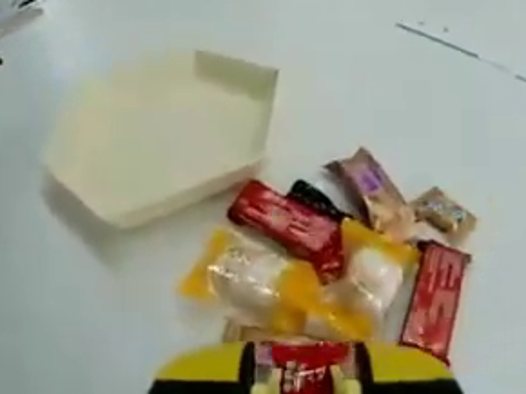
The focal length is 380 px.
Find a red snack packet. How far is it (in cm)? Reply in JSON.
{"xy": [309, 235], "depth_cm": 22.6}
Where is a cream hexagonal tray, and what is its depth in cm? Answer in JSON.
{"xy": [160, 135], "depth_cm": 31.6}
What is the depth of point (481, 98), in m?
0.354
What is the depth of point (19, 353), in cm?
17.8
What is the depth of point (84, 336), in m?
0.192
